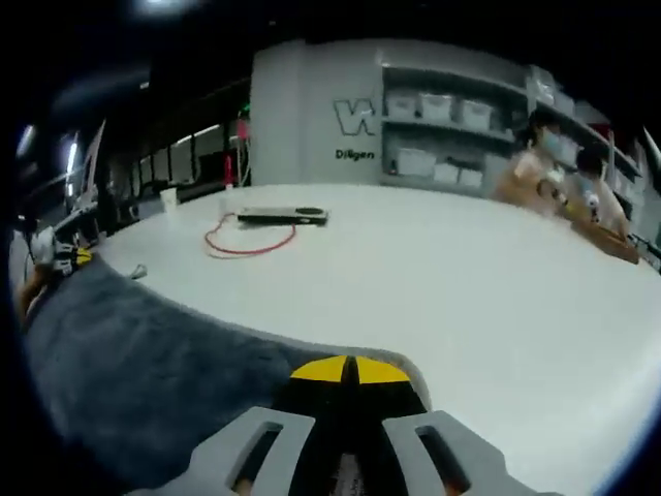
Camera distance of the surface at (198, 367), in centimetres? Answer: 10.1 centimetres.
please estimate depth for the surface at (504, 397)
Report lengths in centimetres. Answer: 8.1 centimetres.
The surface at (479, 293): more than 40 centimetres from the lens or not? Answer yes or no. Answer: No.
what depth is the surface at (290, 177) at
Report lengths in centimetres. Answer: 226.2 centimetres.
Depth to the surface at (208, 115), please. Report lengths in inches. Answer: 94.4 inches.
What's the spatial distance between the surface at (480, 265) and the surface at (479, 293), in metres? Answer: 0.072 metres.
